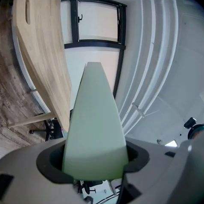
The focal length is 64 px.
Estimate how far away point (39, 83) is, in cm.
20.2
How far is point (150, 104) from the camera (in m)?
0.883
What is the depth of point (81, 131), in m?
0.082
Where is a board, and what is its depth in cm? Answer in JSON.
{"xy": [94, 124], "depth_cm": 9.0}
